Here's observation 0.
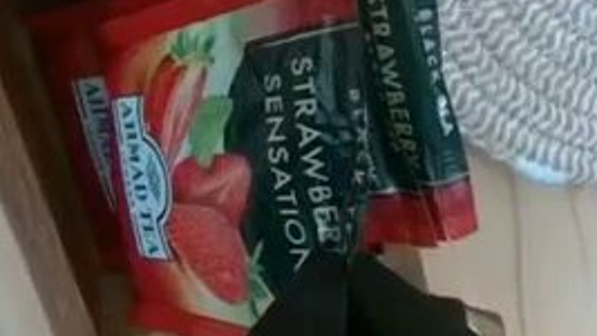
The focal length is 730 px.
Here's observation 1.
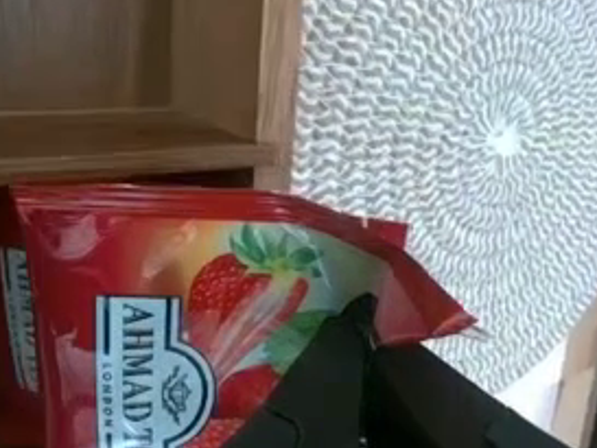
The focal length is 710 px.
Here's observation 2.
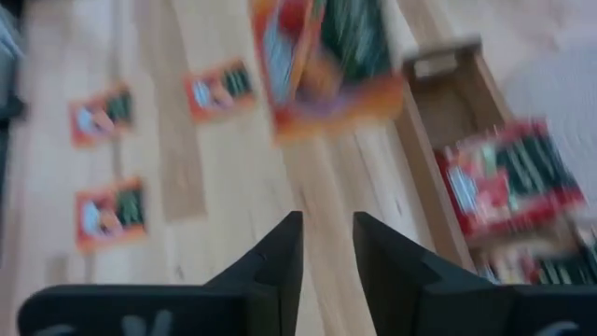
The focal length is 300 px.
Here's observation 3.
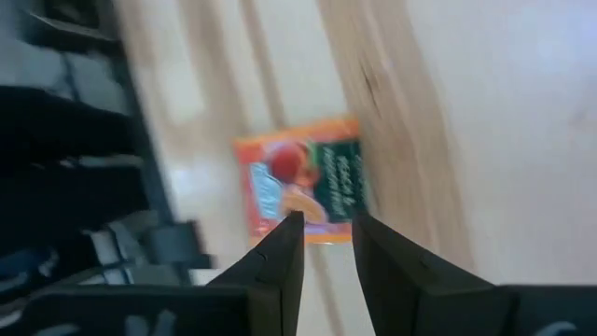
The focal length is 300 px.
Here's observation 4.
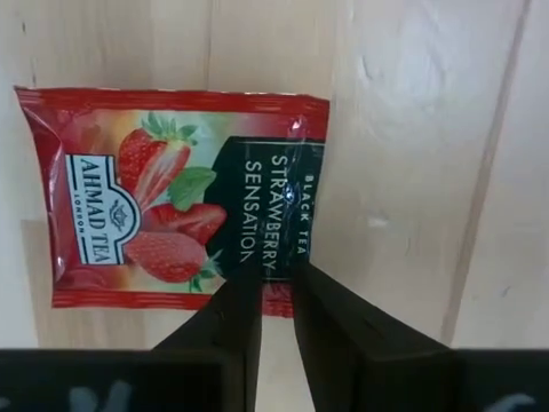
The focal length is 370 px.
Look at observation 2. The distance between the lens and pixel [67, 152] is 34.9 cm.
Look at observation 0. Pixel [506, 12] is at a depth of 19.5 cm.
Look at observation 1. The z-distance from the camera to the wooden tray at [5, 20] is 13.7 cm.
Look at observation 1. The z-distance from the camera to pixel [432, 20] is 19.6 cm.
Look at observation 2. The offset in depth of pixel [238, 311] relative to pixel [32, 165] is -31.3 cm.
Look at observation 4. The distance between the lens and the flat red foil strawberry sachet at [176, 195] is 8.8 cm.
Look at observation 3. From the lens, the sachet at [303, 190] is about 16.5 cm away.
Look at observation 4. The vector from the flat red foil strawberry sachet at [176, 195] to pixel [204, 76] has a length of 3.1 cm.
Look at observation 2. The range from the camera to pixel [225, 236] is 29.2 cm.
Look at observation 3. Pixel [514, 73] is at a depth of 11.9 cm.
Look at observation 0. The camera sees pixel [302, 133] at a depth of 13.0 cm.
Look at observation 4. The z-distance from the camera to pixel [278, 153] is 8.7 cm.
